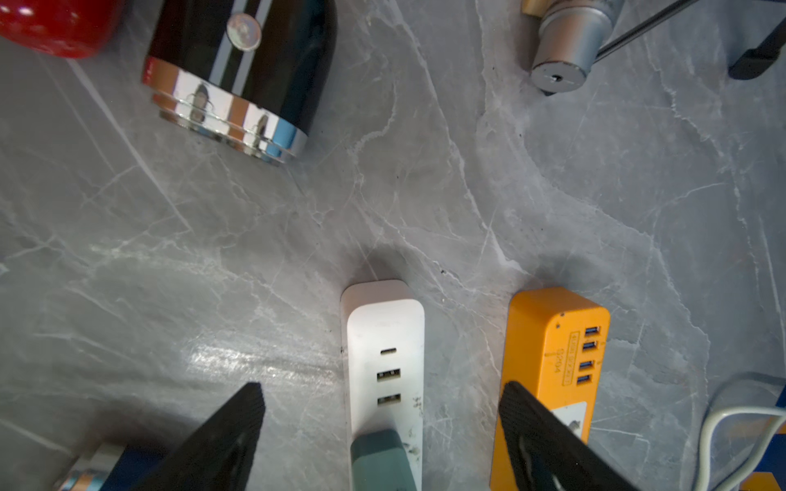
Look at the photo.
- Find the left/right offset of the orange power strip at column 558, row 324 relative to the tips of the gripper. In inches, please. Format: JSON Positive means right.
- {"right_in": 3.9}
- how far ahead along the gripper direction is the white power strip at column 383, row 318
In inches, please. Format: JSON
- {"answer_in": 1.6}
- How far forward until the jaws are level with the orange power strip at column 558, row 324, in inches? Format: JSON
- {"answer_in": 2.3}
